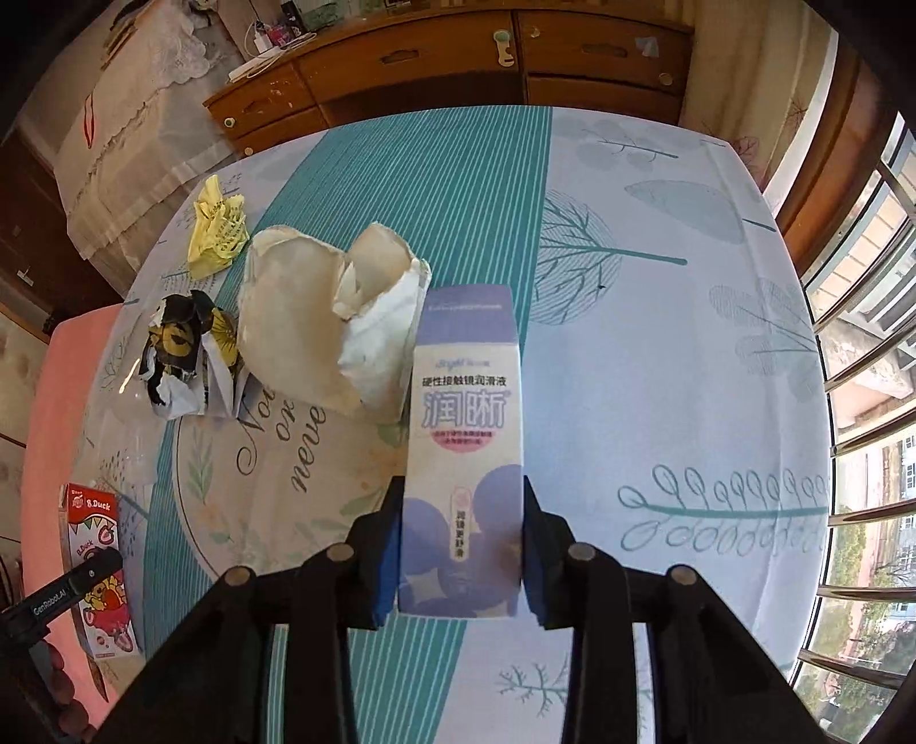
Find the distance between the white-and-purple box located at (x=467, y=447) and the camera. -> 10.1 cm
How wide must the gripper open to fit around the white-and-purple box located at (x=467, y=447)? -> 3.3 cm
